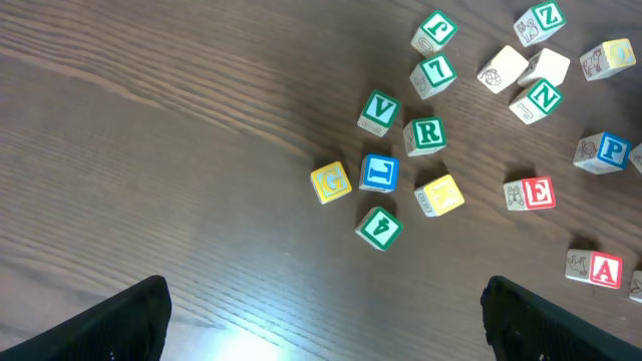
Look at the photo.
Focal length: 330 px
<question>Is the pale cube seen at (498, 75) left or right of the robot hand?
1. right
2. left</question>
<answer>1. right</answer>
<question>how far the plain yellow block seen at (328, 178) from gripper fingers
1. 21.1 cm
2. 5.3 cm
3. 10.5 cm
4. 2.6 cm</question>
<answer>1. 21.1 cm</answer>
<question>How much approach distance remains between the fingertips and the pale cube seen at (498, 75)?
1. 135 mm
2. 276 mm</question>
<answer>2. 276 mm</answer>
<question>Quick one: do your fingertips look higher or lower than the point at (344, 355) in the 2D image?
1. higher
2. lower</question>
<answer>1. higher</answer>
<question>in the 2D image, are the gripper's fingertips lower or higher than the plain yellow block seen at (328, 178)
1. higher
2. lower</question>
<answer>2. lower</answer>
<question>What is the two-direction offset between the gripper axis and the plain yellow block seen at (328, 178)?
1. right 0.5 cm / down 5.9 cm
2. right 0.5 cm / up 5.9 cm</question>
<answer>1. right 0.5 cm / down 5.9 cm</answer>
